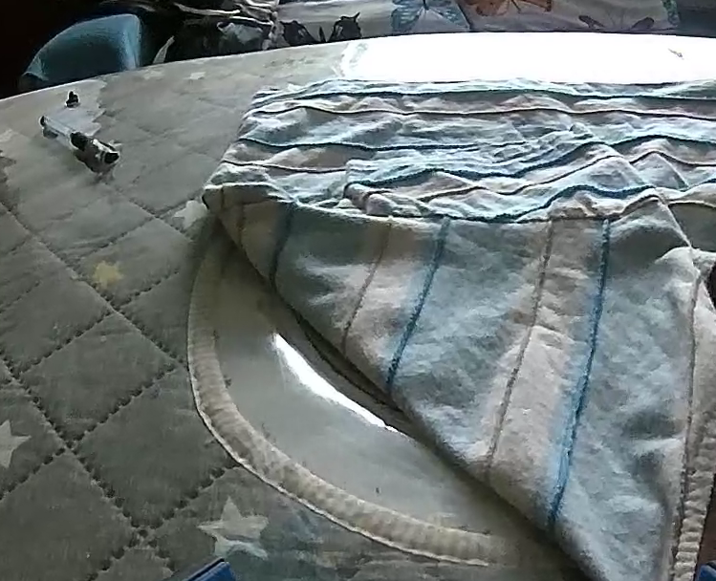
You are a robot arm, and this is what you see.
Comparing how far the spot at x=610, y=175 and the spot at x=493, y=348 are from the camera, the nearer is the spot at x=493, y=348.
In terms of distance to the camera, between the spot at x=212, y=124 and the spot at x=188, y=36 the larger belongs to the spot at x=188, y=36.
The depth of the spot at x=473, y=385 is 23.3 cm.
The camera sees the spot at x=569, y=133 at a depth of 37.2 cm.
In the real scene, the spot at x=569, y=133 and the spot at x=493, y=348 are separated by 18.0 cm, point to point.
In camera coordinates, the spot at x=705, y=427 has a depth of 17.6 cm.
